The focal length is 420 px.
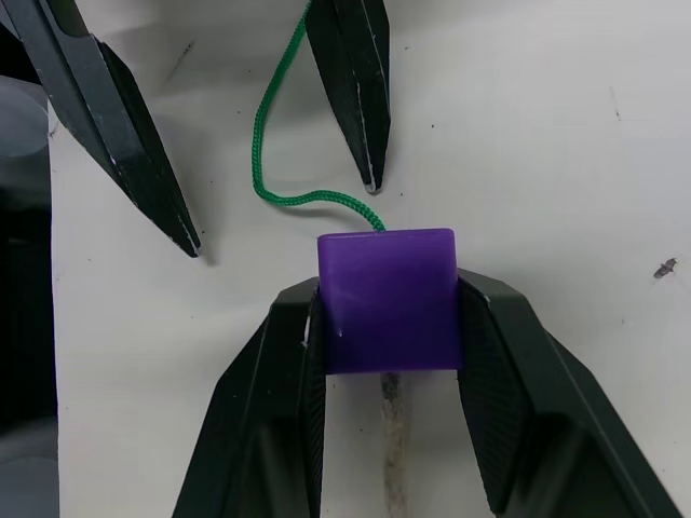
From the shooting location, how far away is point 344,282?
84 millimetres

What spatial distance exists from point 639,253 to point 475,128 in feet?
0.172

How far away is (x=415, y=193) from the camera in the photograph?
0.113 metres

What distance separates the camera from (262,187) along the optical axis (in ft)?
0.382

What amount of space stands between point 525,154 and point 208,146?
0.287 ft

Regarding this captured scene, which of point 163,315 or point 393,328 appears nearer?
point 393,328

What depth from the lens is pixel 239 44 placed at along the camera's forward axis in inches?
5.07

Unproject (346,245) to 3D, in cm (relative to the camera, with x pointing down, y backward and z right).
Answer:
(-0.2, -8.5, 0.0)

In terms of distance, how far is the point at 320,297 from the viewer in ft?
0.280

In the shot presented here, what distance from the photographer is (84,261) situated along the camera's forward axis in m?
0.115

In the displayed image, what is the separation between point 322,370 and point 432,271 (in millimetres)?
28

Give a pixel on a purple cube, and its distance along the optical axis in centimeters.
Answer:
(388, 299), 8.3 centimeters

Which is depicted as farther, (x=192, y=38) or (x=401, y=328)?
(x=192, y=38)

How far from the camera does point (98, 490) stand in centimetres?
10.0

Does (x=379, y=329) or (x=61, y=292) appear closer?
(x=379, y=329)

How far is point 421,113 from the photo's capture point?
11.8 cm

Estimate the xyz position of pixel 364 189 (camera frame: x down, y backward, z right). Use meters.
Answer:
(-0.018, -0.115, 0.005)

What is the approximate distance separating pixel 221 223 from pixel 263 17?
6.8 centimetres
